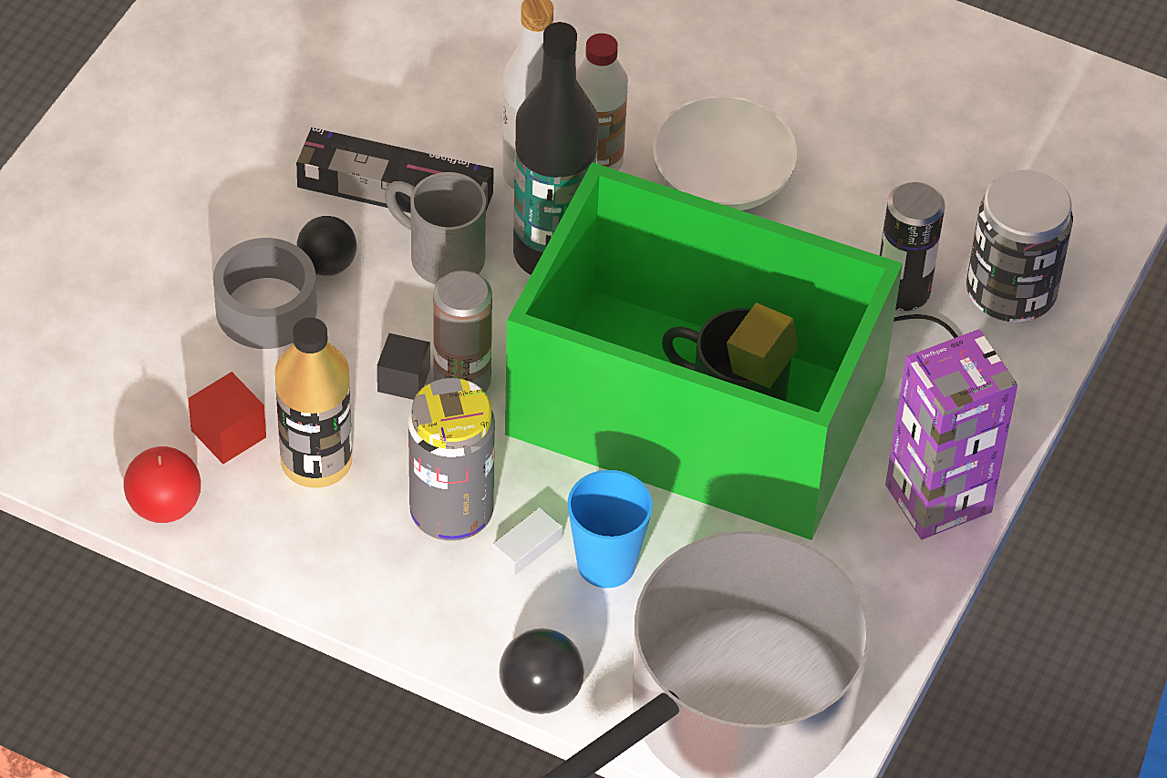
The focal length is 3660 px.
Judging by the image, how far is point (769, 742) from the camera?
3.06 meters

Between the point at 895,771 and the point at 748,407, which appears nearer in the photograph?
the point at 748,407

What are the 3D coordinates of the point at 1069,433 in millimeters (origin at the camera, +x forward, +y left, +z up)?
(4440, -590, -54)

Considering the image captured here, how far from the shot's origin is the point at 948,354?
3.18 metres

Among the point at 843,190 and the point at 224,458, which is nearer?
the point at 224,458

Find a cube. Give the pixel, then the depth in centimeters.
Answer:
[403,366], 335.2 centimeters

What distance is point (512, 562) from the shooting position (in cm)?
324.8

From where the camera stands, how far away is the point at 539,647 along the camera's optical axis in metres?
3.13

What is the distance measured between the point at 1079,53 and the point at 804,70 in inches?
10.96

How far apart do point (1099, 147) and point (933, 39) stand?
20.9 centimetres

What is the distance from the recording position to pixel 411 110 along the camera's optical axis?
359.5cm

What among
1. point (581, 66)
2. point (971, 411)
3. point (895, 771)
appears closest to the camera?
point (971, 411)

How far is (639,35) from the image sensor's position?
12.023 feet

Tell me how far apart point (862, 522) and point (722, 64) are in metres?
0.57

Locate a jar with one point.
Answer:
(1019, 246)

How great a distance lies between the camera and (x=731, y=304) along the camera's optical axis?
3.40 meters

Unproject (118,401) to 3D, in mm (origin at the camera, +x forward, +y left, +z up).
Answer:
(3369, 429, -11)

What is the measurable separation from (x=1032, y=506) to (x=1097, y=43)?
30.26 inches

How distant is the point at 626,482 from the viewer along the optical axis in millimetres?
3225
